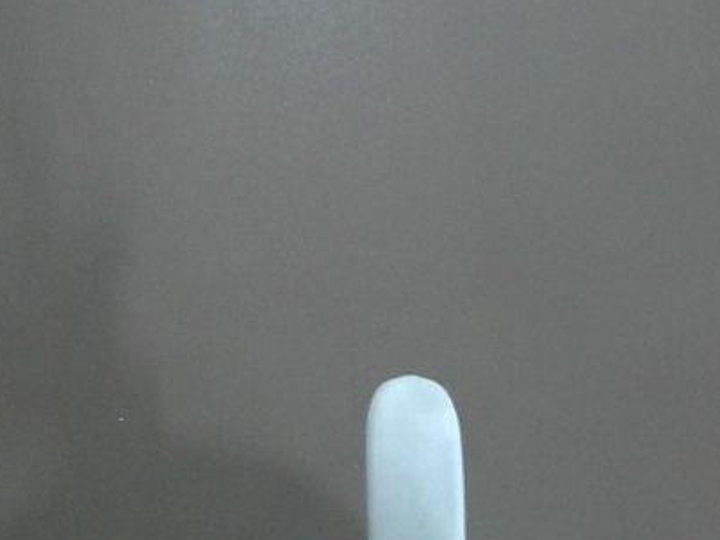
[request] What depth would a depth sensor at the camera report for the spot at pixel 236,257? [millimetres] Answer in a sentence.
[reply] In this image, the depth of the spot at pixel 236,257 is roughly 258 millimeters.
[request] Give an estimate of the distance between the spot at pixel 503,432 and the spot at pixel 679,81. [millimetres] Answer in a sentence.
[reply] Measured in 3D, the distance from the spot at pixel 503,432 to the spot at pixel 679,81 is 159 millimeters.
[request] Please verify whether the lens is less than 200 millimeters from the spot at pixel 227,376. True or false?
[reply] false
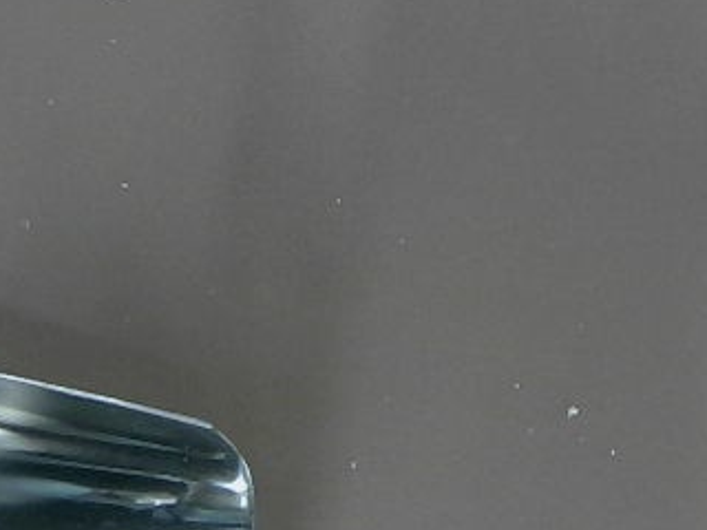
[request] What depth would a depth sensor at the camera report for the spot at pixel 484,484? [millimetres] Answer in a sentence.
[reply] In this image, the depth of the spot at pixel 484,484 is roughly 328 millimeters.
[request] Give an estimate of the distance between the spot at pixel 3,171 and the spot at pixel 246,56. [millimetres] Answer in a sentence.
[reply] Measured in 3D, the distance from the spot at pixel 3,171 to the spot at pixel 246,56 is 88 millimeters.
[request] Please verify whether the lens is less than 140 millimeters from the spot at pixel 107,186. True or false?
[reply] false
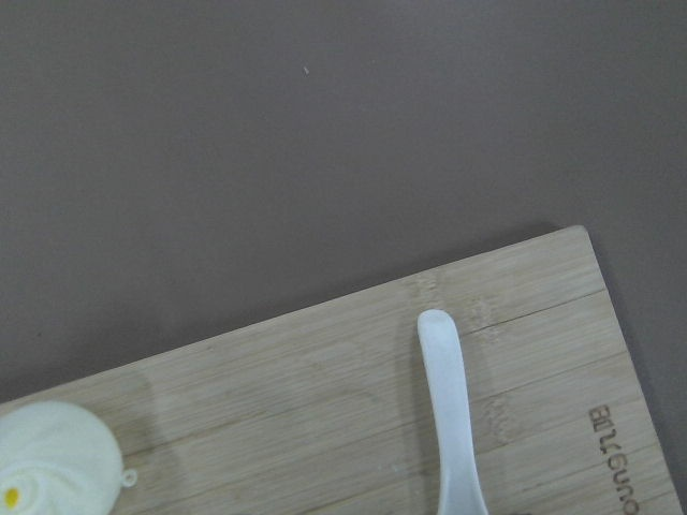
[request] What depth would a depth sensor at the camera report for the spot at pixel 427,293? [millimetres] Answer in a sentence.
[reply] In this image, the depth of the spot at pixel 427,293 is roughly 238 millimeters.
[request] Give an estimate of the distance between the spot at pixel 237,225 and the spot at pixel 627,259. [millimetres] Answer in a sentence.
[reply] Measured in 3D, the distance from the spot at pixel 237,225 to the spot at pixel 627,259 is 202 millimeters.
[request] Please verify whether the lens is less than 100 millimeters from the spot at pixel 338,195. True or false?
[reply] false
